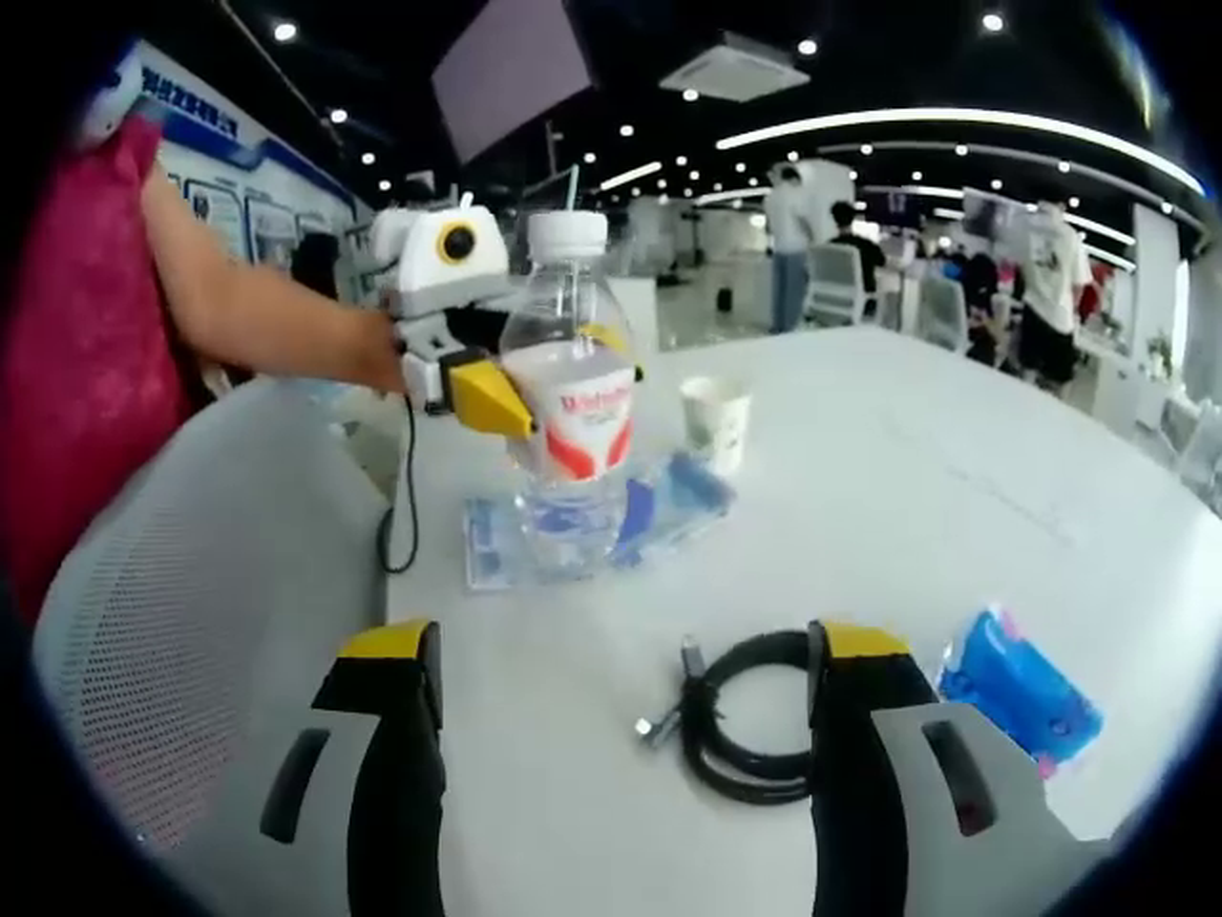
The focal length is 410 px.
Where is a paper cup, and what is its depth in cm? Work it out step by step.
Location: (716, 421)
Edge pixels: (686, 426), (747, 426)
Span in the image = 747 - 686 = 61 px
Actual span ≈ 5.8 cm
Distance from the camera = focal length × actual span / span in the image = 410 × 5.8 / 61 = 39.0 cm
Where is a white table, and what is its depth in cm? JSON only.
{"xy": [898, 478], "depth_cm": 34.8}
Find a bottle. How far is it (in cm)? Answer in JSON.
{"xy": [569, 411], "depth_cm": 16.5}
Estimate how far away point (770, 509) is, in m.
0.335
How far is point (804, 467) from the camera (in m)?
0.386
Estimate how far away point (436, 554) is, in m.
0.311
